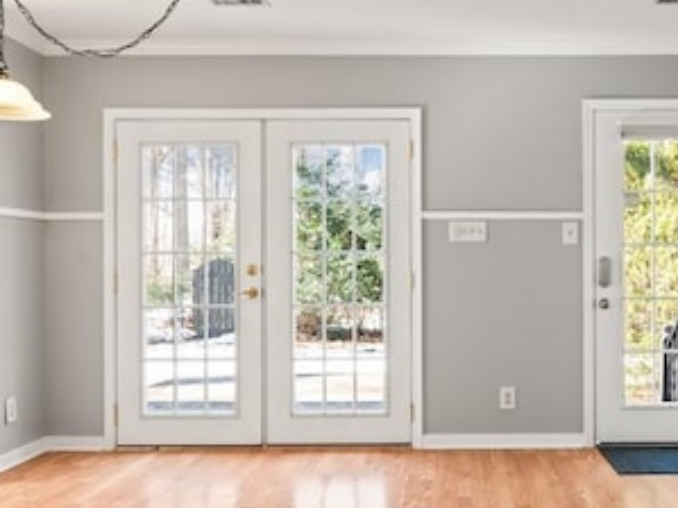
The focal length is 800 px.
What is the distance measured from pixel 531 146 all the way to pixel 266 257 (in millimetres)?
1749

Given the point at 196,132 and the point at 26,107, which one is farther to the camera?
the point at 196,132

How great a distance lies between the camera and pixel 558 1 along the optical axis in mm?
4099

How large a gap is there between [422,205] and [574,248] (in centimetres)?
96

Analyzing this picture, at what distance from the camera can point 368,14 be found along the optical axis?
444 centimetres

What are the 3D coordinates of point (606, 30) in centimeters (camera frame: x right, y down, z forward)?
(155, -129, 455)

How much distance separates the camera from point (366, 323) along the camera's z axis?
4929mm

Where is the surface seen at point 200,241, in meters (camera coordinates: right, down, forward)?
(-0.82, -0.07, 5.09)

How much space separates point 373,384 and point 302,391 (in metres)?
0.43

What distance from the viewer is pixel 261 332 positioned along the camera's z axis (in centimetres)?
500

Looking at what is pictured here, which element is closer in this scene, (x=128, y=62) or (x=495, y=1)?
(x=495, y=1)

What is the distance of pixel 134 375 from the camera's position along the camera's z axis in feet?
16.8

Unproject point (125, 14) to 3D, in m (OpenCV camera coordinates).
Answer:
(-1.12, -1.29, 4.64)

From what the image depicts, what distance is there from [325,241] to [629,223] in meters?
1.86

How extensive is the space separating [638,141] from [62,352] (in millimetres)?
3746

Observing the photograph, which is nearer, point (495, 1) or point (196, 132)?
point (495, 1)

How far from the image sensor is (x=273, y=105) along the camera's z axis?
199 inches

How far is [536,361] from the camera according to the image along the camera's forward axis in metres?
4.74

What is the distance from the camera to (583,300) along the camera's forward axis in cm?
472

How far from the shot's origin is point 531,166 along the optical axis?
15.8ft

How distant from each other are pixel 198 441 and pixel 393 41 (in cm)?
270
